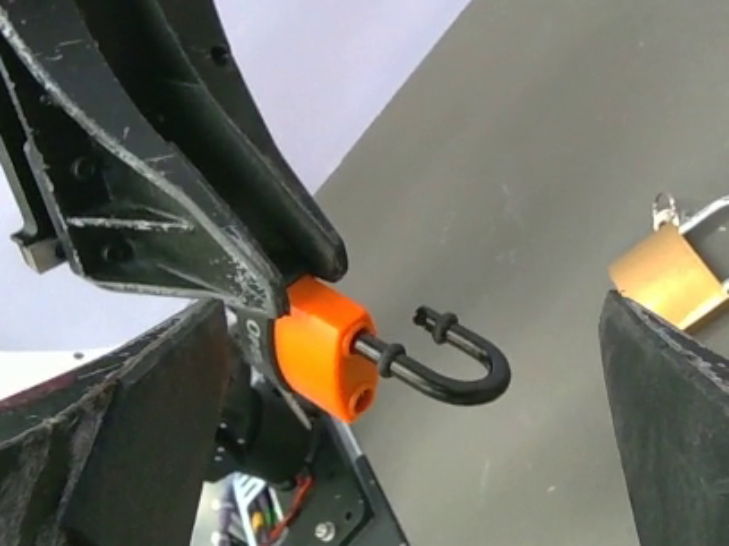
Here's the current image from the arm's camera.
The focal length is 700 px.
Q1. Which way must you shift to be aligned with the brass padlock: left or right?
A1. Right

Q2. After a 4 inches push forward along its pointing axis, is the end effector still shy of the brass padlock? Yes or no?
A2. Yes

